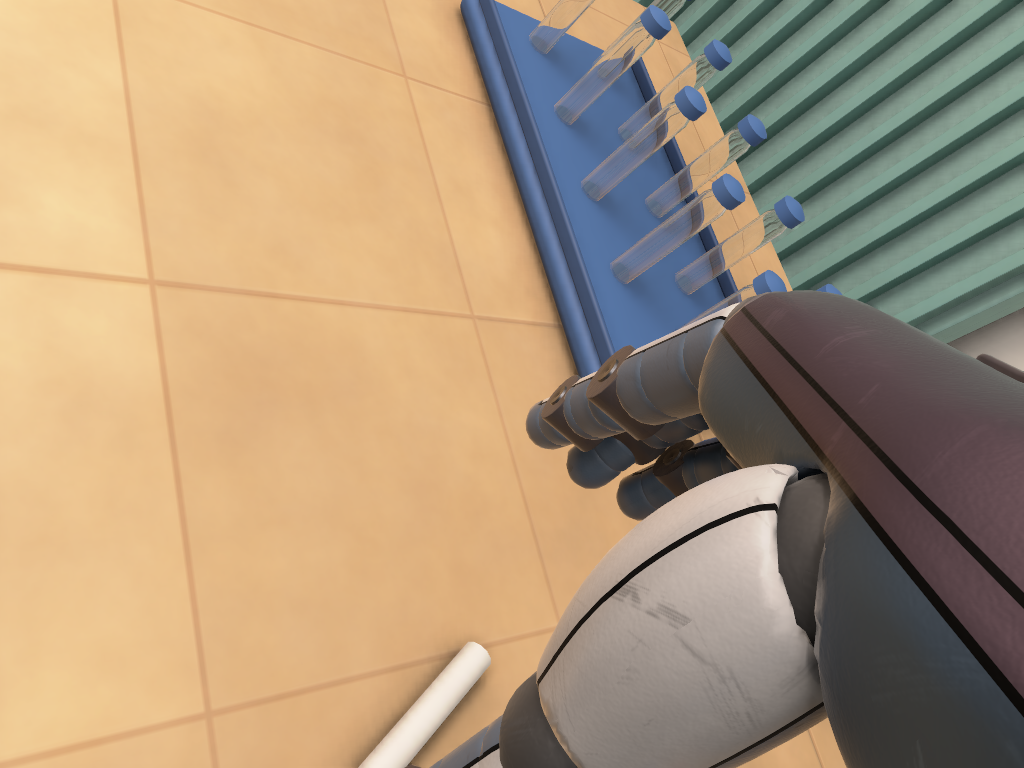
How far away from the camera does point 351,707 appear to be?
0.45m

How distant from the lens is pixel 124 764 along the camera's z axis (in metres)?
0.37

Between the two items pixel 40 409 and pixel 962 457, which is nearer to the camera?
pixel 962 457

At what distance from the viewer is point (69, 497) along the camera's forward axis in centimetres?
40.3

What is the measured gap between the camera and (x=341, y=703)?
444 mm

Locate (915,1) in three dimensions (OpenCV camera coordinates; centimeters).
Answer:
(70.2, -66.5, 139.0)

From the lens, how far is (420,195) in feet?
2.21

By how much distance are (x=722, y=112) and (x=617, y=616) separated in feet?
5.77

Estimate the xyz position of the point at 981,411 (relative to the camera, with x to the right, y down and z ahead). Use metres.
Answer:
(0.039, 0.002, 0.067)

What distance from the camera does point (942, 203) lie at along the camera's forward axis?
136.0 centimetres

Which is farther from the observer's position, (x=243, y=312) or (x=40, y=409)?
(x=243, y=312)

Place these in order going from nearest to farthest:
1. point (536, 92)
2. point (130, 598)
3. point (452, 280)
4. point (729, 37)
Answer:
1. point (130, 598)
2. point (452, 280)
3. point (536, 92)
4. point (729, 37)

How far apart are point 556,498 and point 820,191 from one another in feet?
3.90

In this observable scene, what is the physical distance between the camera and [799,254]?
1.58 meters

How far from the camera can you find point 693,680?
7.5cm

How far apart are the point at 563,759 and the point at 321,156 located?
23.47 inches

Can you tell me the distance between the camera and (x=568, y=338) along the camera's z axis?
70.2 centimetres

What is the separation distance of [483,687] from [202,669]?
17.7 cm

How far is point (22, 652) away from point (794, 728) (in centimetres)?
39.0

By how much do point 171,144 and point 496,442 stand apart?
0.31m

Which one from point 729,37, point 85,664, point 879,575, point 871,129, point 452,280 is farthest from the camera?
point 729,37

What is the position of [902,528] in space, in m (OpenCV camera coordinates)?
(0.030, 0.011, 0.062)

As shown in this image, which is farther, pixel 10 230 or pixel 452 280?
pixel 452 280
